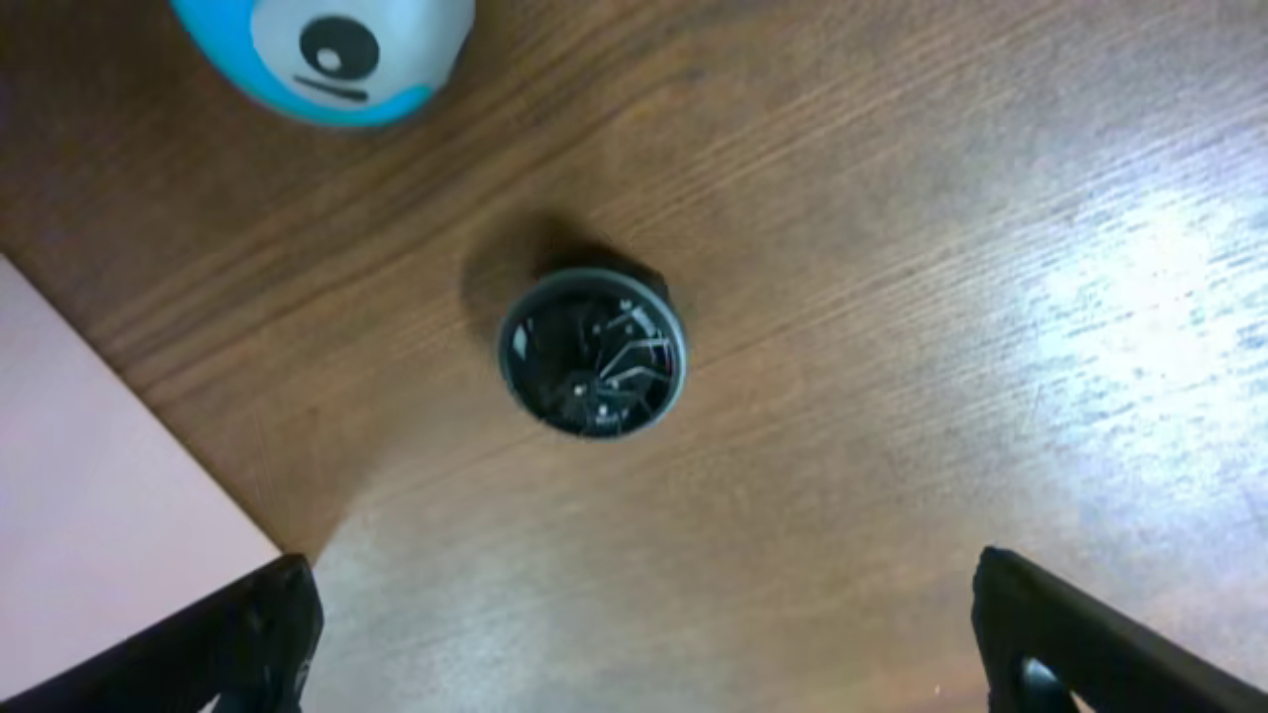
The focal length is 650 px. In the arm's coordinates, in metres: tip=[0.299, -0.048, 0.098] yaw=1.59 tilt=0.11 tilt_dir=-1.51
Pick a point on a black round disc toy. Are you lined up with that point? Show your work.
Black round disc toy: pixel (591, 339)
Going straight down, the gripper lands at: (665, 350)
Error right in the image ≈ -0.020 m
Error up in the image ≈ 0.003 m
Image right, in the arm's axes = (cos(yaw), sin(yaw)) = (cos(1.59), sin(1.59)) = (-0.019, 1.000)
Image up, in the arm's axes = (-sin(yaw), cos(yaw)) = (-1.000, -0.019)
Move = error right × image right + error up × image up = -0.020 × (-0.019, 1.000) + 0.003 × (-1.000, -0.019) = (-0.003, -0.020) m
New position = tip + move = (0.299, -0.048) + (-0.003, -0.020) = (0.296, -0.068) m
Distance to move = √((-0.003)² + (-0.020)²) = 0.02022 m
Lined up (within 0.02 m)? 0.02022 ≥ 0.02, so no
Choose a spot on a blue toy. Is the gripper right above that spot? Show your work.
Blue toy: pixel (341, 60)
Going straight down, the gripper lands at: (665, 350)
Error right in the image ≈ -0.062 m
Error up in the image ≈ 0.071 m
Image right, in the arm's axes = (cos(yaw), sin(yaw)) = (cos(1.59), sin(1.59)) = (-0.019, 1.000)
Image up, in the arm's axes = (-sin(yaw), cos(yaw)) = (-1.000, -0.019)
Move = error right × image right + error up × image up = -0.062 × (-0.019, 1.000) + 0.071 × (-1.000, -0.019) = (-0.070, -0.063) m
New position = tip + move = (0.299, -0.048) + (-0.070, -0.063) = (0.229, -0.111) m
Distance to move = √((-0.070)² + (-0.063)²) = 0.094 m
Lined up (within 0.02 m)? 0.094 ≥ 0.02, so no
